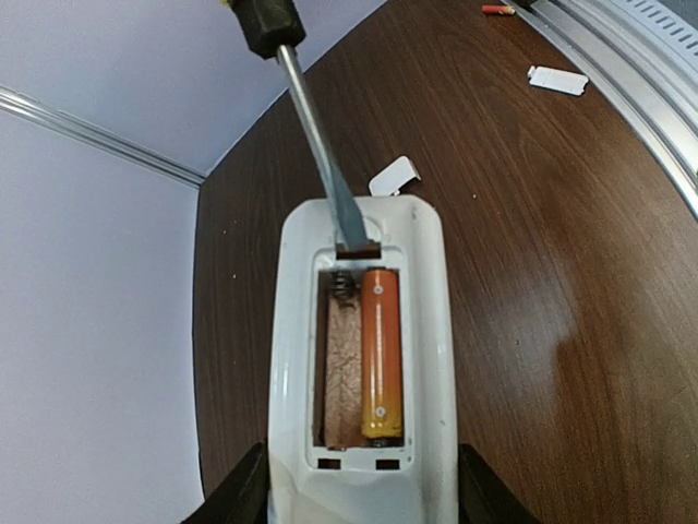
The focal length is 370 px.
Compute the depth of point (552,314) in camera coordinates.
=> 246 millimetres
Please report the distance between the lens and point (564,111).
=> 272 millimetres
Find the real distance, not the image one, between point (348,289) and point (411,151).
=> 317 millimetres
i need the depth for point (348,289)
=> 101 millimetres
